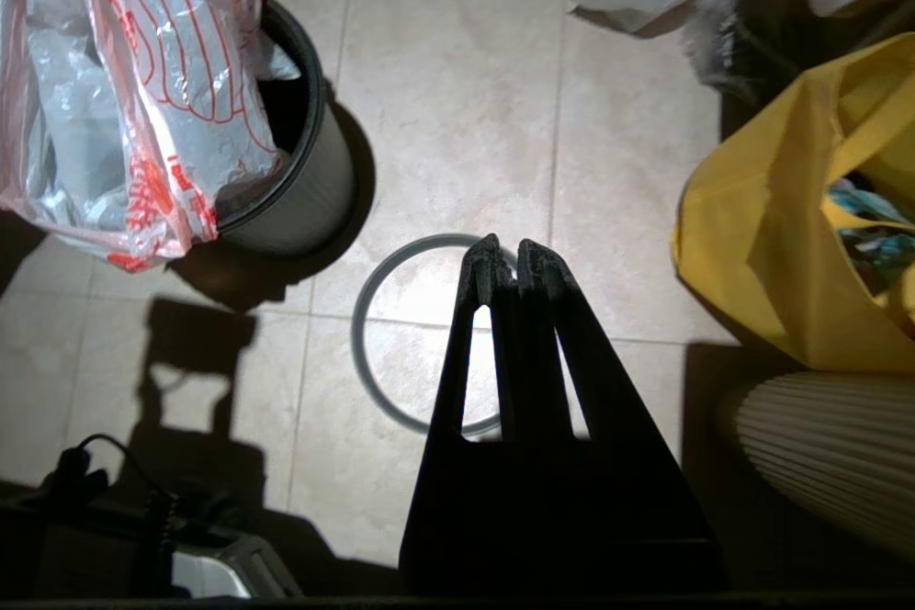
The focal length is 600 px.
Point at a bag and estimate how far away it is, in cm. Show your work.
Location: (888, 115)
Opposite edges: (863, 50), (863, 371)
Span in pixels = 371 − 50 = 321 px
Actual span ≈ 25.9 cm
Distance = focal length × actual span / span in pixels = 600 × 25.9 / 321 = 48.4 cm
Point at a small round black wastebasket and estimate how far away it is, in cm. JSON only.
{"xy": [284, 225], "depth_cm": 62.1}
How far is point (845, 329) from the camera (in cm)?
47.7
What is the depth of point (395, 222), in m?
0.783
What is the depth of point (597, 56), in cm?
79.7
